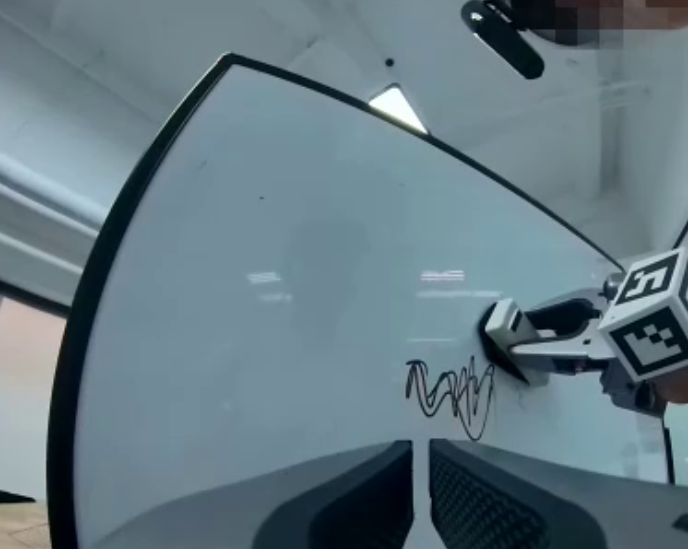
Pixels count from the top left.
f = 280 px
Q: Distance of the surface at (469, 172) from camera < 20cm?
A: no
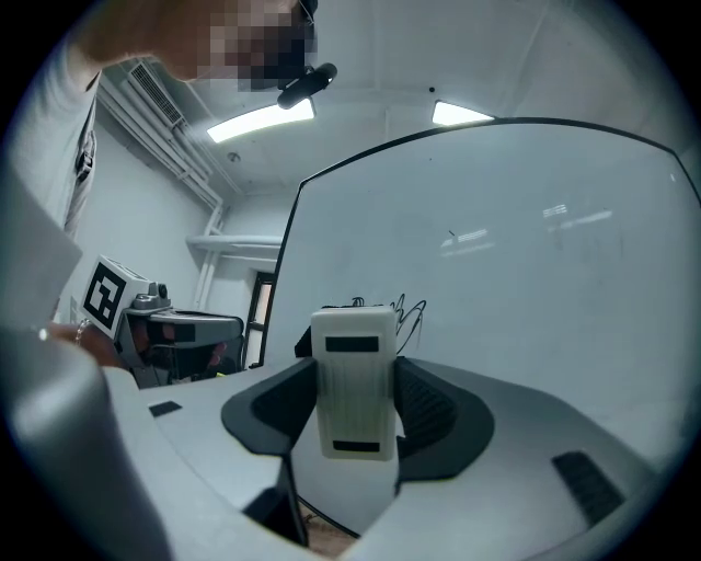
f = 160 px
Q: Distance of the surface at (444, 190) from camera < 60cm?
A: yes
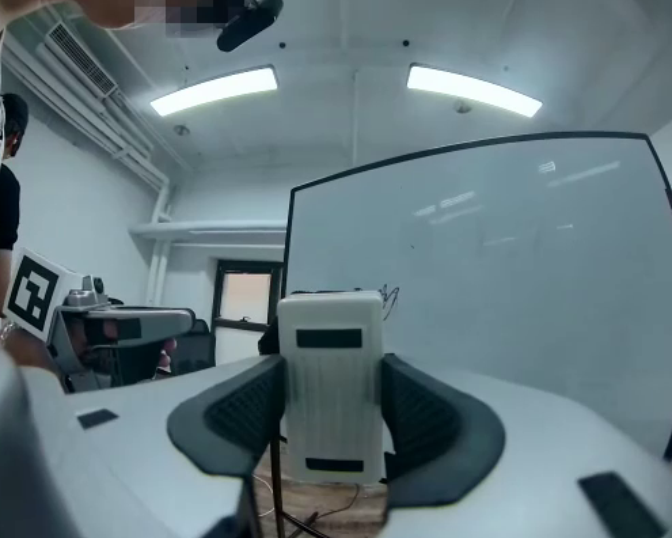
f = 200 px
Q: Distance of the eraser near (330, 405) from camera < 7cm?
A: no
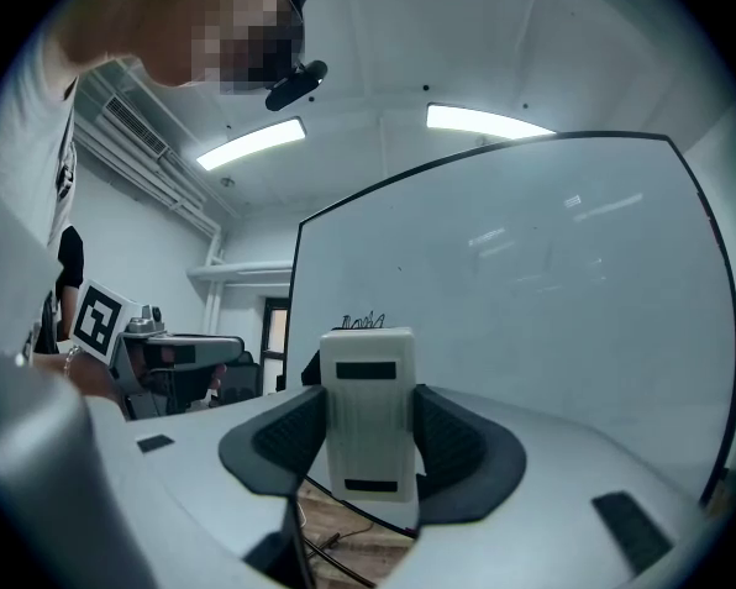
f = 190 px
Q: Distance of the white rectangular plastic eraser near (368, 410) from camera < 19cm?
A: yes
